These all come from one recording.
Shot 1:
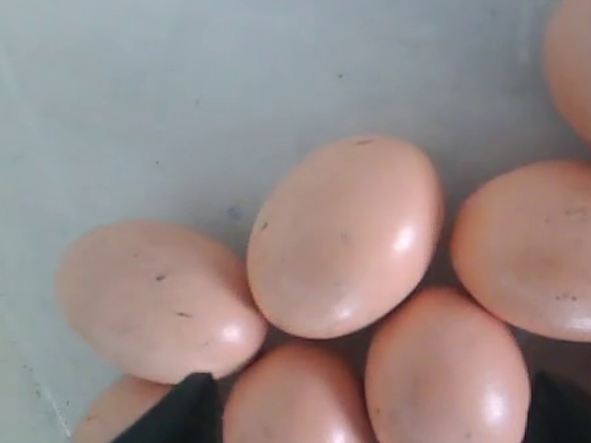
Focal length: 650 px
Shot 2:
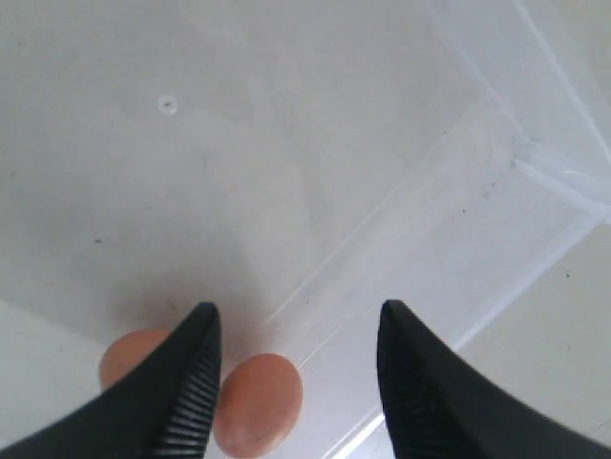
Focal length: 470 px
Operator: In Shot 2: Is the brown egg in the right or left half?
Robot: left
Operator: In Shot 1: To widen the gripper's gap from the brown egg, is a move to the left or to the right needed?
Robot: left
